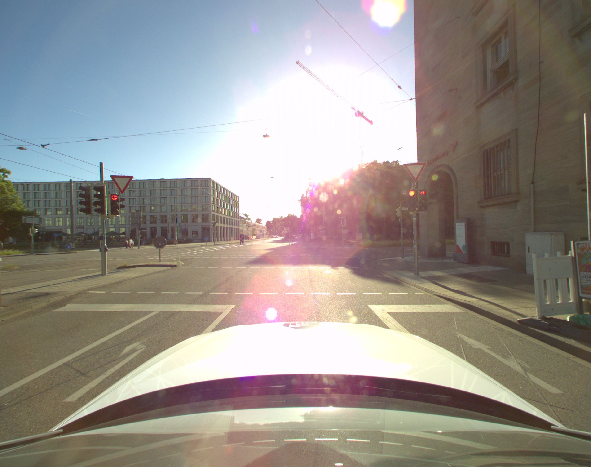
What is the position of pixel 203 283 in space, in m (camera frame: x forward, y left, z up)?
(7.74, 3.08, -1.65)

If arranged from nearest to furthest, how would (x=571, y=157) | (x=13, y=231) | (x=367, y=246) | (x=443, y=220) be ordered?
(x=571, y=157) < (x=443, y=220) < (x=367, y=246) < (x=13, y=231)

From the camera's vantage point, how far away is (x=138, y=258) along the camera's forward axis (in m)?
18.1

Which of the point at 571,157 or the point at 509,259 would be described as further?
the point at 509,259

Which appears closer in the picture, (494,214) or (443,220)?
(494,214)

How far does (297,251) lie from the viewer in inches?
866

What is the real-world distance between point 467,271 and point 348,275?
13.9ft

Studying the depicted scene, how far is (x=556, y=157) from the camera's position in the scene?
21.4 feet

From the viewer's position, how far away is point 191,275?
9405 millimetres

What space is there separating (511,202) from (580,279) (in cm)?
574

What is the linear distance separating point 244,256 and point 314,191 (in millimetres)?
33777

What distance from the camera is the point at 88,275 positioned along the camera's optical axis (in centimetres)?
932

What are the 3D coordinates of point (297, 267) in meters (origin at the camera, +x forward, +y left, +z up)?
(11.39, -0.08, -1.67)

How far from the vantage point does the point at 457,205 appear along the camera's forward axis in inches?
423

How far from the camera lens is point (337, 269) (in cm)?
1052

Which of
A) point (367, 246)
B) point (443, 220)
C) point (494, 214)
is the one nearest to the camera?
point (494, 214)

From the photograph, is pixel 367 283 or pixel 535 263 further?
pixel 367 283

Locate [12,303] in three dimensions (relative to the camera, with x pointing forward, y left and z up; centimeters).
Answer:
(526, 637, -156)

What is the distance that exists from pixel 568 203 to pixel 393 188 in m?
44.1

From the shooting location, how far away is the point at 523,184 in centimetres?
754

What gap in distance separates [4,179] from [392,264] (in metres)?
68.4

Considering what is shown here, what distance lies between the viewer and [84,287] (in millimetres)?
7057

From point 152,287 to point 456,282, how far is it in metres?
9.18
